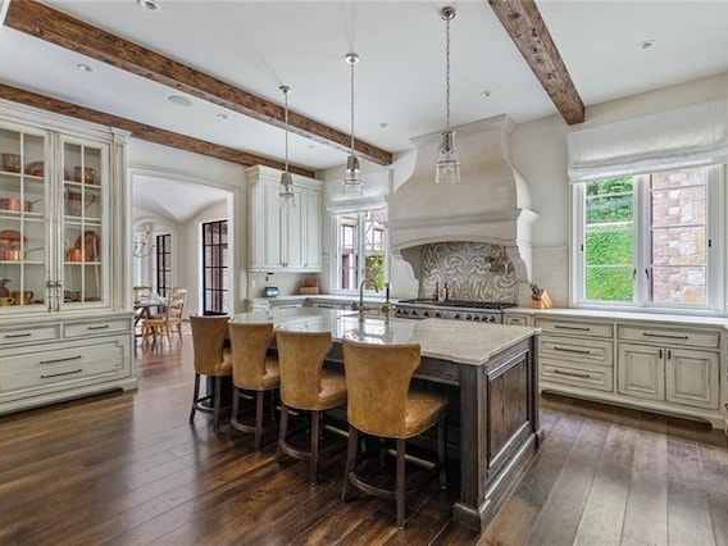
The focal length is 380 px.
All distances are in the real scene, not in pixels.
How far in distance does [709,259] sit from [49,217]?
6388 mm

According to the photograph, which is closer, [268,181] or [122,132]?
[122,132]

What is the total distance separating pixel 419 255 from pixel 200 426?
3327 millimetres

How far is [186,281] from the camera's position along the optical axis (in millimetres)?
9682

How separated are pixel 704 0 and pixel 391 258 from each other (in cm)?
405

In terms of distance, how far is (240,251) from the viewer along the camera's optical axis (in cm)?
576

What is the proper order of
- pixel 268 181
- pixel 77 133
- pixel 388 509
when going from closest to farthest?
pixel 388 509
pixel 77 133
pixel 268 181

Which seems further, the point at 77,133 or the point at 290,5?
the point at 77,133

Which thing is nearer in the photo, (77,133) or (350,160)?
(350,160)

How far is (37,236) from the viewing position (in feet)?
12.8

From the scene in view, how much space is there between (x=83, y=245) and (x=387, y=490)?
158 inches

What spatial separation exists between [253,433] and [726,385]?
12.5ft

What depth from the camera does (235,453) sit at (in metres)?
2.74

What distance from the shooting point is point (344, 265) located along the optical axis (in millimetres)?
6475

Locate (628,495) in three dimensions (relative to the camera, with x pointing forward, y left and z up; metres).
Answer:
(2.14, -1.54, -1.30)

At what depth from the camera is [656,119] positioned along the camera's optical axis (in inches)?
141

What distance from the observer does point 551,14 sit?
2.55 m

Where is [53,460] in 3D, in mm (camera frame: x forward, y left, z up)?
(2697, 2138, -1296)

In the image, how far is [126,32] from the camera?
9.23 ft

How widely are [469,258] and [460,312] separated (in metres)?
0.96

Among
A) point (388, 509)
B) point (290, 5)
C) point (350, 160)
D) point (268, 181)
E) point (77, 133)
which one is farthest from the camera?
point (268, 181)

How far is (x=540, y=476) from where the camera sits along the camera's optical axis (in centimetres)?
237

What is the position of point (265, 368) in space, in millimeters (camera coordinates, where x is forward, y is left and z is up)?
(2857, 726, -714)
